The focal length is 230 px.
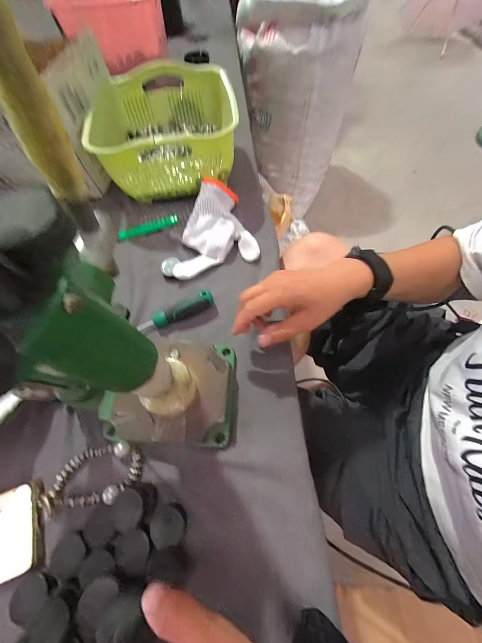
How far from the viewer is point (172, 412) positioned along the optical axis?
0.782ft

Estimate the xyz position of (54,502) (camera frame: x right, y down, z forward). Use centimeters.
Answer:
(-19.5, 18.9, 24.5)

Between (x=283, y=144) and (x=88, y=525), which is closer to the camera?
(x=88, y=525)

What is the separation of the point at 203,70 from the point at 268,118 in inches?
27.54

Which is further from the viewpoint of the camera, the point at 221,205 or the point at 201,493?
the point at 221,205

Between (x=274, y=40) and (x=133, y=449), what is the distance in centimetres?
124.7

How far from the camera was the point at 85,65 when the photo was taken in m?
0.391

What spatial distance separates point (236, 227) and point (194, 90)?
322mm

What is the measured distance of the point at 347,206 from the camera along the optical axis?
1689 mm

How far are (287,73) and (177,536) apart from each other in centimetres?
133.6

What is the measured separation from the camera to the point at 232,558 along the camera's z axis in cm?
22.3

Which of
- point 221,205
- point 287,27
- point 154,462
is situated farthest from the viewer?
point 287,27

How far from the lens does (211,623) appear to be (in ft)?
0.500

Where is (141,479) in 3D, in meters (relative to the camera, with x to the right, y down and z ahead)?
(-0.107, 0.169, 0.252)

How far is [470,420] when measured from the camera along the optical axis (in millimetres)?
239

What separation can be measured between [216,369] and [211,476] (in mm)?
112

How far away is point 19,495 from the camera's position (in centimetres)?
24.6

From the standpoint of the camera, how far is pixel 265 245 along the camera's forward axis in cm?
39.4

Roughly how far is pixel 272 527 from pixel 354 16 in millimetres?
1395

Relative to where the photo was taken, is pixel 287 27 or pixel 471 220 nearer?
pixel 287 27

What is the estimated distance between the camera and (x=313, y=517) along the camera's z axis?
238mm

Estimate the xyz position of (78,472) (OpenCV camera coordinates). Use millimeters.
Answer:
(-177, 165, 257)

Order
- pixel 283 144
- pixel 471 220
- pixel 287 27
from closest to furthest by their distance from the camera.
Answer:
pixel 287 27 → pixel 283 144 → pixel 471 220
